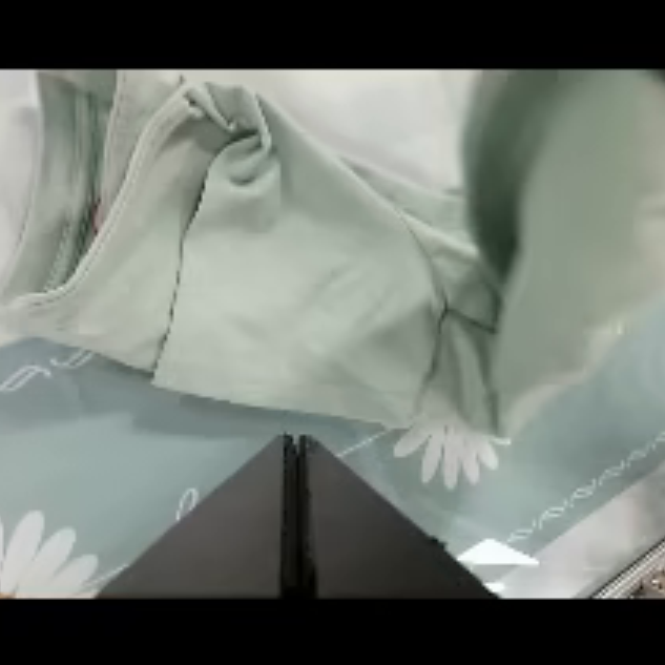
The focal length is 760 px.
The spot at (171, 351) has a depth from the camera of 16.5 inches.
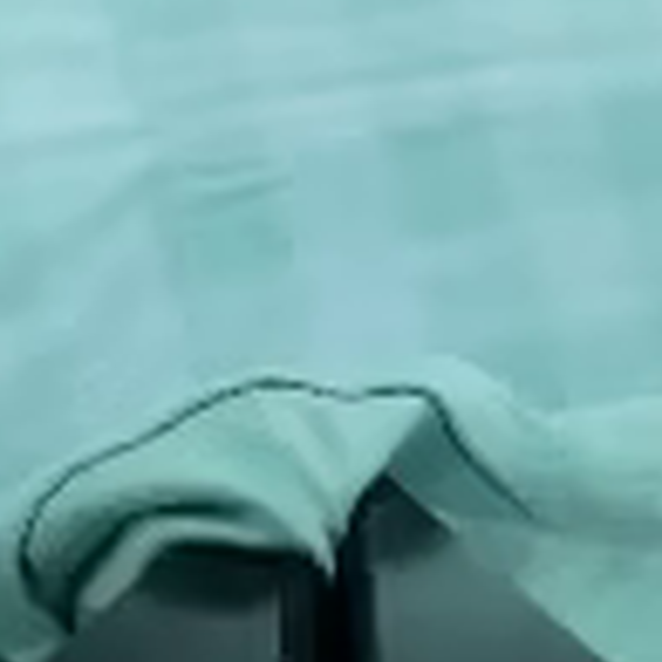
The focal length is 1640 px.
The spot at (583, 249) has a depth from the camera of 20.8 inches.
